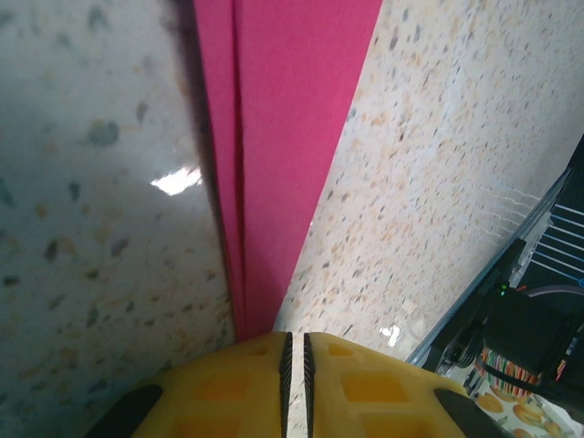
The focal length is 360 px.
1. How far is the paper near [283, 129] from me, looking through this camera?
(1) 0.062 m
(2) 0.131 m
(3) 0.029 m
1
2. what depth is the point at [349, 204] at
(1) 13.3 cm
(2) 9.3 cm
2
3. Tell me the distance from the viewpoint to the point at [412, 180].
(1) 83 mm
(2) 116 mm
2
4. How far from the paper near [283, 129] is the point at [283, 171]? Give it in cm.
0.8 cm
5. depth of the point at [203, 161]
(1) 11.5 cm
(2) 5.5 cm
2
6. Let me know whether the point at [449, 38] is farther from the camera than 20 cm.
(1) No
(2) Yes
1
